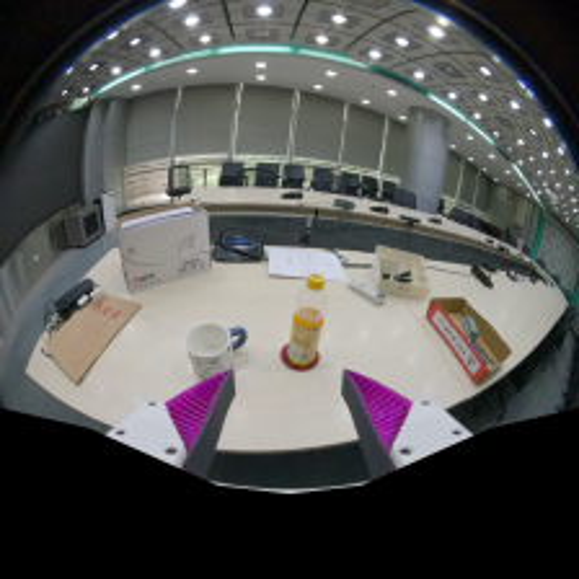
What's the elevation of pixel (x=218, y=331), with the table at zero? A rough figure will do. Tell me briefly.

It's 67 millimetres up.

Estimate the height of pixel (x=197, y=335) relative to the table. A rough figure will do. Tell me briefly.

It's 60 millimetres up.

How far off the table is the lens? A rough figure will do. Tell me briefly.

The camera is at 406 millimetres.

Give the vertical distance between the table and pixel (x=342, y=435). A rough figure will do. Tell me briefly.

It's 0 millimetres up.

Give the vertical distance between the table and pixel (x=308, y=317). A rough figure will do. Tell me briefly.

It's 145 millimetres up.

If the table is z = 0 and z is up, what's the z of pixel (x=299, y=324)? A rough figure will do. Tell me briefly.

Its height is 125 millimetres.

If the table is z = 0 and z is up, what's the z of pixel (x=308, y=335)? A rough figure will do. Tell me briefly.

It's 102 millimetres up.

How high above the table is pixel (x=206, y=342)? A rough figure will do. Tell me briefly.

It's 34 millimetres up.

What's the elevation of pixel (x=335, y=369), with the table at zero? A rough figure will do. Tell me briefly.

Its height is 0 millimetres.

